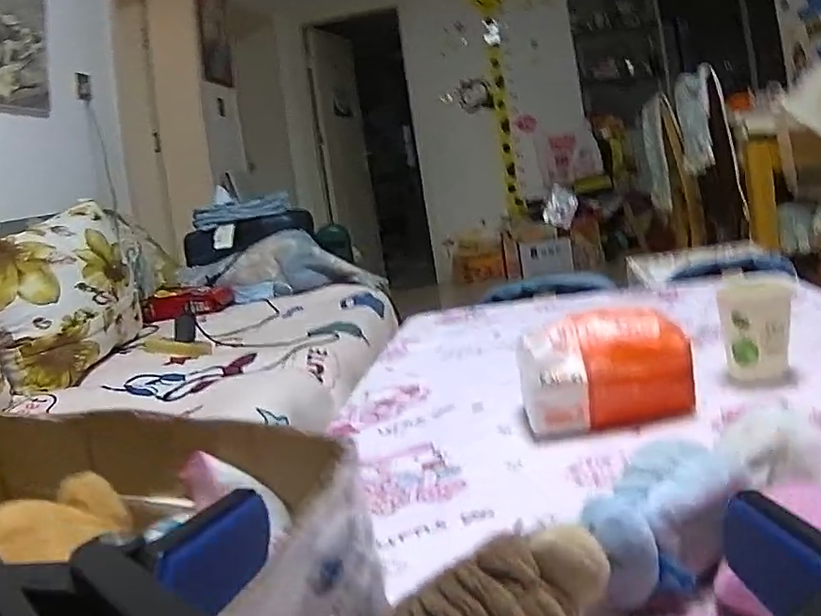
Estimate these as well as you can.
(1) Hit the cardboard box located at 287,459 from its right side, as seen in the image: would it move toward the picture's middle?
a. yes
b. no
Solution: b
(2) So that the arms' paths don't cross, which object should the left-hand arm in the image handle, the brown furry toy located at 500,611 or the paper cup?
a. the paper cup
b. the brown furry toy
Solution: b
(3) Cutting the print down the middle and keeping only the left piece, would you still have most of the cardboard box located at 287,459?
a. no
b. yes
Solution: b
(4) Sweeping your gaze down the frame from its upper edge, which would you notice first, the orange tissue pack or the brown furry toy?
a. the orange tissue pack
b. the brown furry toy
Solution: a
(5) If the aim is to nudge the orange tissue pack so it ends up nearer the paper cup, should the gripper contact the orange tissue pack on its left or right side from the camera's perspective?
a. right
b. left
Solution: b
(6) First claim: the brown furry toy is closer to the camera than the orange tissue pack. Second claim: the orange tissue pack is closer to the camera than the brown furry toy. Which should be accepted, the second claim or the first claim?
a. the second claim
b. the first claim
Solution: b
